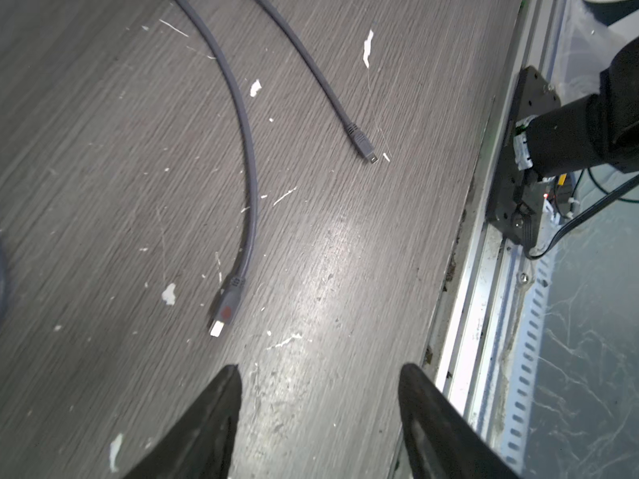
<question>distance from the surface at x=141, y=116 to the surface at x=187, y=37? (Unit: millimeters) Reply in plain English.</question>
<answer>The surface at x=141, y=116 and the surface at x=187, y=37 are 59 millimeters apart.</answer>
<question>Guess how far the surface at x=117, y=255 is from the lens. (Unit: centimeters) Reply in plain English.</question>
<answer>Relative to the camera, the surface at x=117, y=255 sits at a depth of 14.2 centimeters.</answer>
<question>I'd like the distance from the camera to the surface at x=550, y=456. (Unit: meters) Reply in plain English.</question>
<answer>The surface at x=550, y=456 is at a depth of 0.279 meters.</answer>
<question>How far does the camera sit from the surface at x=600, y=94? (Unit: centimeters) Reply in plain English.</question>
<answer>In this image, the depth of the surface at x=600, y=94 is roughly 23.6 centimeters.</answer>
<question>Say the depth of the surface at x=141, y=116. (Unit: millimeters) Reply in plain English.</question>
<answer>From the lens, the surface at x=141, y=116 is about 152 millimeters away.</answer>
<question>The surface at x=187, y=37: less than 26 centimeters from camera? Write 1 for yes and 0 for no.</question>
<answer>1</answer>
